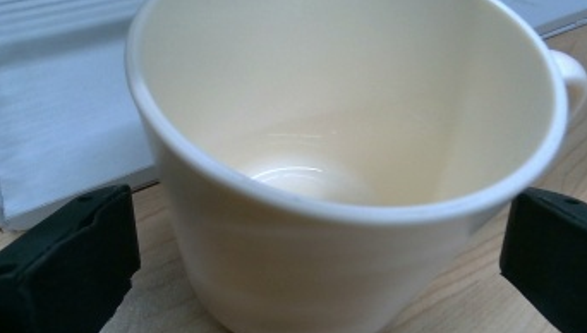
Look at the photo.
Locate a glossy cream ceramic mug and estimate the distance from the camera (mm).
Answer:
(345, 150), 149 mm
